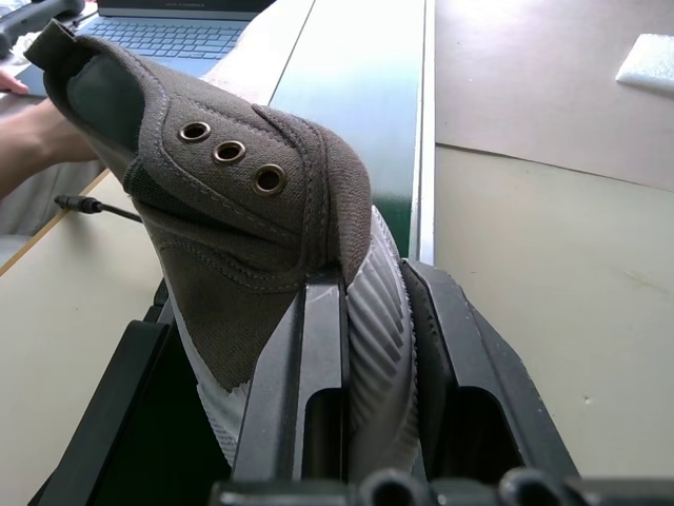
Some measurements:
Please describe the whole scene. A dark gripper holds a grey-brown canvas shoe with three metal eyelets and a pale ridged sole. Behind it are light tabletops, part of a laptop and a person's arm at the left. A black cable end also sticks out near the left side, and a piece of white material lies at the upper right.
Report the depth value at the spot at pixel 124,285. About 22.8 cm.
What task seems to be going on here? Gripping and handling a shoe
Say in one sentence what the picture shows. A grey-brown canvas shoe with a pale sole is held between the dark jaws of a gripper above a light work surface.
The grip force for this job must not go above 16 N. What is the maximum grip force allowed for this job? 16 N
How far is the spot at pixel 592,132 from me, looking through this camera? About 29.9 cm.
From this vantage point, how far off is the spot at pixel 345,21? About 26.0 cm.
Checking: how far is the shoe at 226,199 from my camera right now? About 9.2 cm.
